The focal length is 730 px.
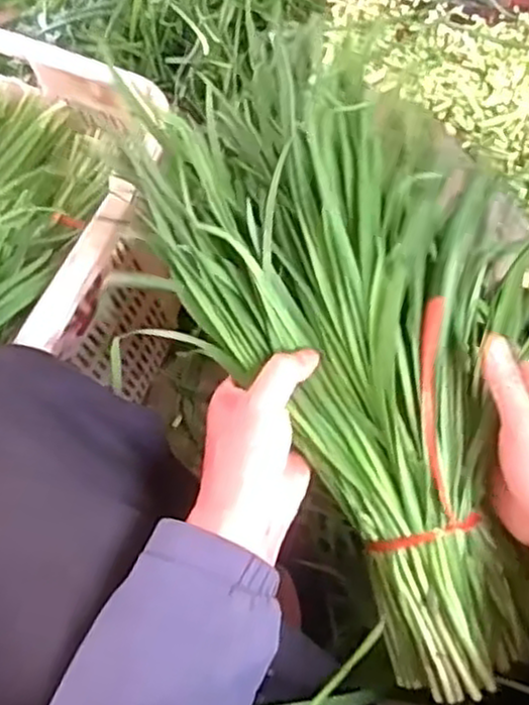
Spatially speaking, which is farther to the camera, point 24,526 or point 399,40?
point 399,40

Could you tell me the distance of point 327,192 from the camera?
0.49 metres

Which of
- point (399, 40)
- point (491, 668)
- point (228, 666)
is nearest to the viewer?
point (228, 666)

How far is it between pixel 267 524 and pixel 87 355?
1.126ft

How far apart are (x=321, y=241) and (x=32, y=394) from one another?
0.21m

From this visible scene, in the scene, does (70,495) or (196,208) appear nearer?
(70,495)

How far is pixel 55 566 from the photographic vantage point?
0.48m

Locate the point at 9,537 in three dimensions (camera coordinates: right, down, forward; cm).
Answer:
(-14.7, 10.6, 47.4)

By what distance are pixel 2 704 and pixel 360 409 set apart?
0.874 ft

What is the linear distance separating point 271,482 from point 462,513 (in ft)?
0.43

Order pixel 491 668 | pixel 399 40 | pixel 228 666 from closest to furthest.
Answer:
pixel 228 666 → pixel 491 668 → pixel 399 40

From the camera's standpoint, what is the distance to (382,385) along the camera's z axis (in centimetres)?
48.2

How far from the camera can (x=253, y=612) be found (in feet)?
1.51

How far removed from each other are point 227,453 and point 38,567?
0.413 ft

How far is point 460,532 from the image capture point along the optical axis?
1.638ft

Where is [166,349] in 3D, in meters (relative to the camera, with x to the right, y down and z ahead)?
(-0.125, -0.008, 0.999)

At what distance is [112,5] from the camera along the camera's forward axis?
1.09 meters

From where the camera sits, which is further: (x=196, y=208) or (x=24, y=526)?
(x=196, y=208)

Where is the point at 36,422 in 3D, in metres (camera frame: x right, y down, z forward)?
(-0.136, 0.040, 0.478)

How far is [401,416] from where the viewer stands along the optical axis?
1.602 ft

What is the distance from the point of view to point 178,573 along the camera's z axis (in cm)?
46.1

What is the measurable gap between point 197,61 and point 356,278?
677 mm

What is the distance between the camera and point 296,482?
1.667ft
